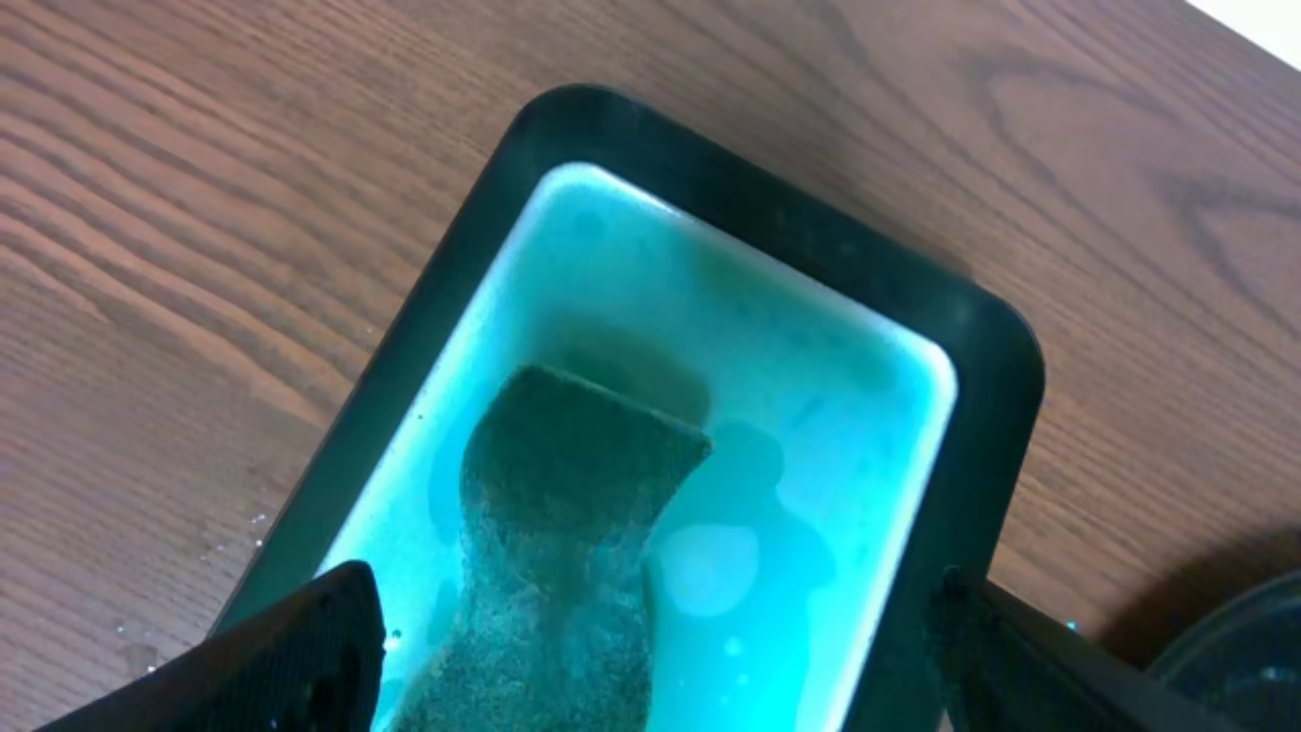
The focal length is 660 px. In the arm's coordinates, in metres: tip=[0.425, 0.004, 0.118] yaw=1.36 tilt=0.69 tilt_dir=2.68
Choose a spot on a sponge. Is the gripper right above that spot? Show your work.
Sponge: at (580, 550)
Where the gripper would land: (583, 553)
Gap right in the image ~ 0.000 m
Gap up in the image ~ 0.001 m
Image right, in the arm's axes = (cos(yaw), sin(yaw)) = (cos(1.36), sin(1.36)) = (0.209, 0.978)
Image up, in the arm's axes = (-sin(yaw), cos(yaw)) = (-0.978, 0.209)
Move = gap right * image right + gap up * image up = 0.000 * (0.209, 0.978) + 0.001 * (-0.978, 0.209) = (-0.001, 0.000) m
Target = tip + move = (0.425, 0.004) + (-0.001, 0.000) = (0.424, 0.004) m
Length of the move = sqrt((-0.001)**2 + 0.000**2) = 0.001 m
Lined up (within 0.02 m)? 0.001 < 0.02, so yes
